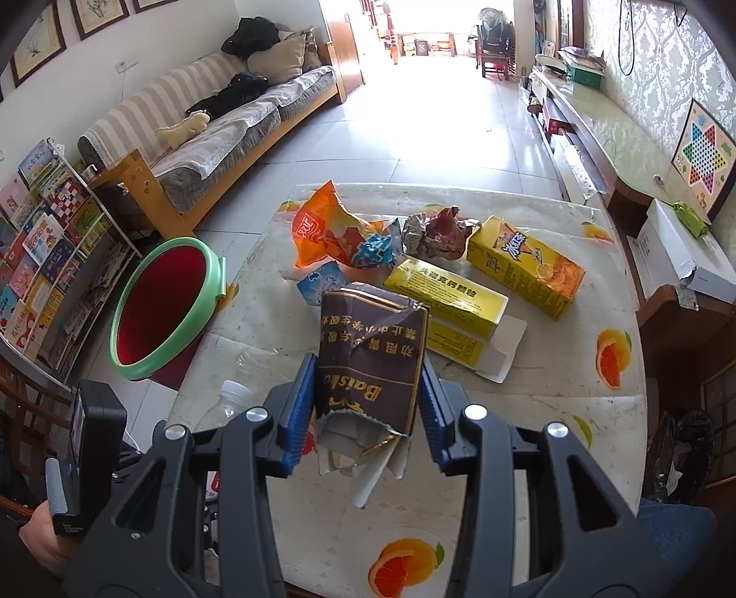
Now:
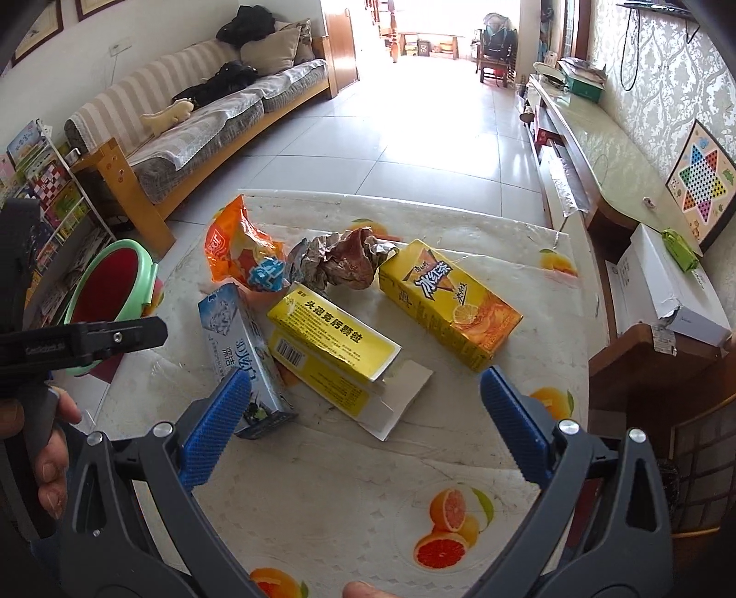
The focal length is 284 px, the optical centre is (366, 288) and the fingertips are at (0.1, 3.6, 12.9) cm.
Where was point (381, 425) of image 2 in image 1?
[497, 370]
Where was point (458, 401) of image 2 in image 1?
[547, 345]
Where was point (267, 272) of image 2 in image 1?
[375, 246]
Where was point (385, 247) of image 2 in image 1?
[471, 222]
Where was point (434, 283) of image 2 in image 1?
[517, 248]
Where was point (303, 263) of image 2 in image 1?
[406, 238]
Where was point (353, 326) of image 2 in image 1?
[466, 285]
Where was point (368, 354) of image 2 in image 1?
[485, 305]
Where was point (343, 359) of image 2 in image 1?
[468, 310]
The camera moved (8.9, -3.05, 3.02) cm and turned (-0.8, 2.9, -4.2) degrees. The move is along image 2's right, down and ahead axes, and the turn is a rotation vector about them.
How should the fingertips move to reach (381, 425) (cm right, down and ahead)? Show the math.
In image 1: (497, 370)
Lens distortion: too large to triangulate
Depth by eye: about 20.4 cm
Right of the camera: about 1.2 cm
Down from the camera: about 10.8 cm
Offset = (right, down, depth) - fingertips = (1.2, 10.8, 20.4) - (0.1, 3.6, 12.9) = (1.1, 7.2, 7.5) cm
Between the fingers? no
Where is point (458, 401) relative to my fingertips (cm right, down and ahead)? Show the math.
In image 1: (547, 345)
Lens distortion: too large to triangulate
Depth by eye: about 22.0 cm
Right of the camera: about 7.9 cm
Down from the camera: about 9.7 cm
Offset = (right, down, depth) - fingertips = (7.9, 9.7, 22.0) - (0.1, 3.6, 12.9) = (7.8, 6.1, 9.1) cm
Between the fingers? no
